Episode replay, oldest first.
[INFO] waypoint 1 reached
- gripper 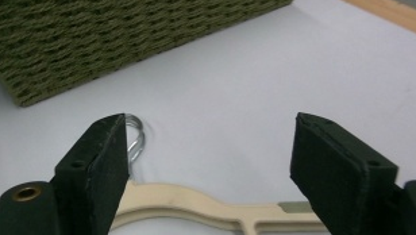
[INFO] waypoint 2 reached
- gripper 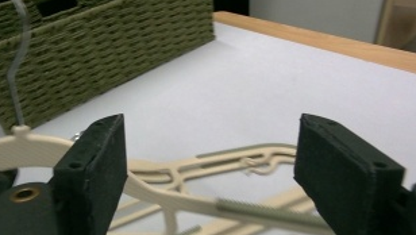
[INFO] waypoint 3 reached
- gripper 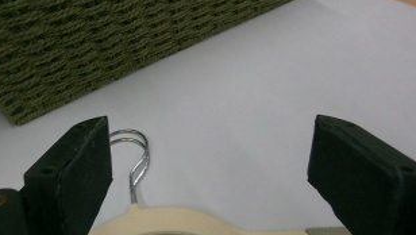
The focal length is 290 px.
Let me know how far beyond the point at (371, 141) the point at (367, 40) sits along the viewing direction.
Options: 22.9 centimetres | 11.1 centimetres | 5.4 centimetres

22.9 centimetres

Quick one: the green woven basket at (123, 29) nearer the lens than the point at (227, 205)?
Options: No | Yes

No

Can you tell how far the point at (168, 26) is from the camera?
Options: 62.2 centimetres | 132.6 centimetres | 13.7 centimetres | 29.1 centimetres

29.1 centimetres

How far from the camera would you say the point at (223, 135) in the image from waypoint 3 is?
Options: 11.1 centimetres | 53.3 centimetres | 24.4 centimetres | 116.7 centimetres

24.4 centimetres

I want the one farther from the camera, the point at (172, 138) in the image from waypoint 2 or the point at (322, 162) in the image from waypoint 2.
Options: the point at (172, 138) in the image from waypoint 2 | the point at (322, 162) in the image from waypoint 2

the point at (172, 138) in the image from waypoint 2

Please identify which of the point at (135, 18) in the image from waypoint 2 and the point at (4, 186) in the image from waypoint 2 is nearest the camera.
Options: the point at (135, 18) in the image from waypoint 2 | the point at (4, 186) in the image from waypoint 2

the point at (4, 186) in the image from waypoint 2

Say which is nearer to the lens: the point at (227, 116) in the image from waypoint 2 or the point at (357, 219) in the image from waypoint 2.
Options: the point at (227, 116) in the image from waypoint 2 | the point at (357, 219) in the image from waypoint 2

the point at (357, 219) in the image from waypoint 2

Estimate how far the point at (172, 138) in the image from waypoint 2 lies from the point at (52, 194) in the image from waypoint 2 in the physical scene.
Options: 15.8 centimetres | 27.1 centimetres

27.1 centimetres

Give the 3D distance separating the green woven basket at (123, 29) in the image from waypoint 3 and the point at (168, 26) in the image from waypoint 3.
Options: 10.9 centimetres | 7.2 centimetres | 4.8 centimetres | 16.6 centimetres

4.8 centimetres

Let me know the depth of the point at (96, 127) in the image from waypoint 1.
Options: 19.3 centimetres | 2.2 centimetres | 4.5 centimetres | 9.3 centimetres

9.3 centimetres

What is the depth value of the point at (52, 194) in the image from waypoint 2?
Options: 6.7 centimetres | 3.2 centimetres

6.7 centimetres

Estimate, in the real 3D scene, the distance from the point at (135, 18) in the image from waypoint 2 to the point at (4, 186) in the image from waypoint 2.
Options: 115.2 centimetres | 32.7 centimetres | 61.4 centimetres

32.7 centimetres

